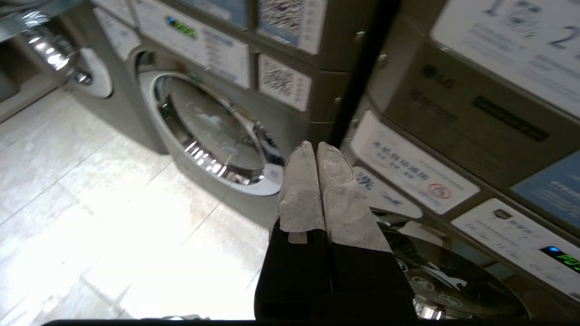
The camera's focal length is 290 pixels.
[INFO] the spot at pixel 418,41 distance to camera: 31 cm
[INFO] the spot at pixel 120,38 distance to camera: 72 cm
[INFO] the spot at pixel 155,203 distance to camera: 132 cm
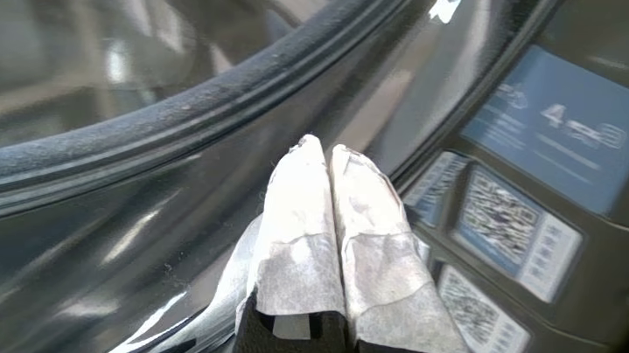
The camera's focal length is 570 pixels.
[INFO] the spot at pixel 596,290 distance to camera: 51 cm
[INFO] the spot at pixel 579,266 distance to camera: 50 cm
[INFO] the spot at pixel 604,113 distance to camera: 40 cm
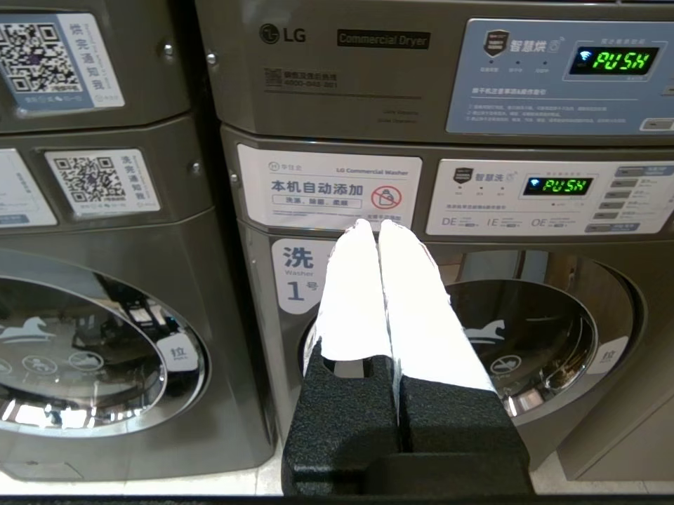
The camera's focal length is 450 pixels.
[INFO] the spot at pixel 183,208 distance to camera: 55 cm
[INFO] the spot at pixel 62,38 distance to camera: 39 cm
[INFO] the spot at pixel 567,449 distance to camera: 112 cm
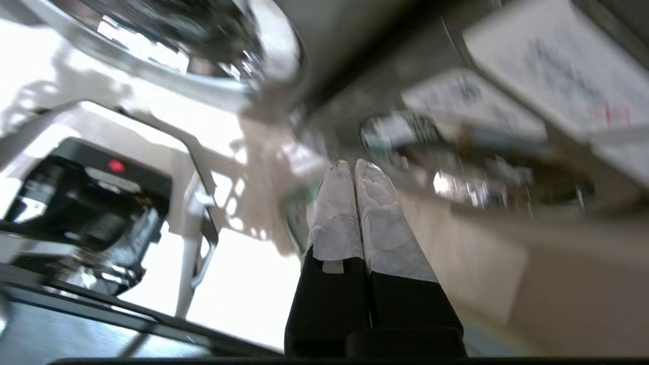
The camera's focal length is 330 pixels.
[INFO] the spot at pixel 563,112 distance to camera: 34 cm
[INFO] the spot at pixel 459,110 distance to camera: 42 cm
[INFO] the spot at pixel 415,146 distance to camera: 59 cm
